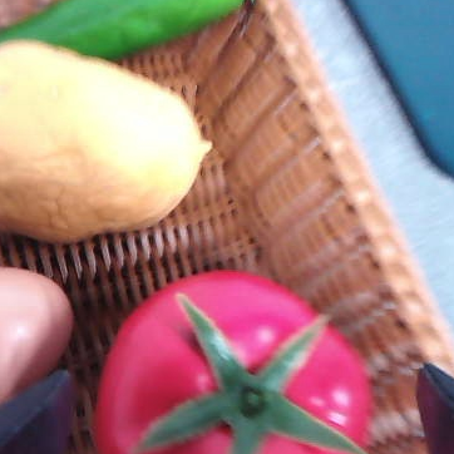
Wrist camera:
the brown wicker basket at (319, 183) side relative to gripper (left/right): right
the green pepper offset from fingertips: left by 49 mm, up by 79 mm, forward by 128 mm
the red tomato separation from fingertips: 22 mm
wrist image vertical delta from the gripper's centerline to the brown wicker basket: up by 21 mm
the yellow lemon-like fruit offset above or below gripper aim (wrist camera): up by 40 mm
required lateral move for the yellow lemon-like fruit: left
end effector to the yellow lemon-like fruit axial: 73 mm
